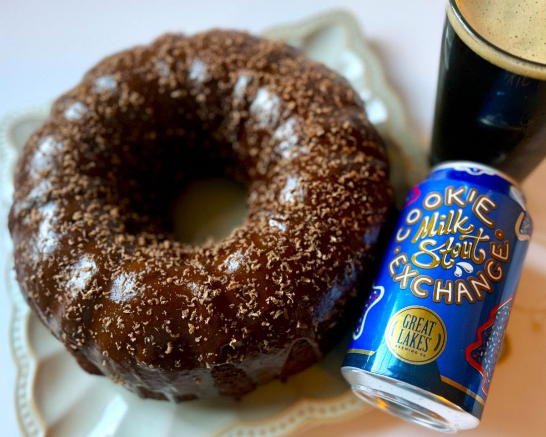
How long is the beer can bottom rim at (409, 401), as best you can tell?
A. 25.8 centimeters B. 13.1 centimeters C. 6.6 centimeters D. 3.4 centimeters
C
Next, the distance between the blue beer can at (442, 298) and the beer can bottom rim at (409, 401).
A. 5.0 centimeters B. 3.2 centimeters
A
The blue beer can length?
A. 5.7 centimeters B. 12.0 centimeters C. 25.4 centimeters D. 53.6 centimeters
B
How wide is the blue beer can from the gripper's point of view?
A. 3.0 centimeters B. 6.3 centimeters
B
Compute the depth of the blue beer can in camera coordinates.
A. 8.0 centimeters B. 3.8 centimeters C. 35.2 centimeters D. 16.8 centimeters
C
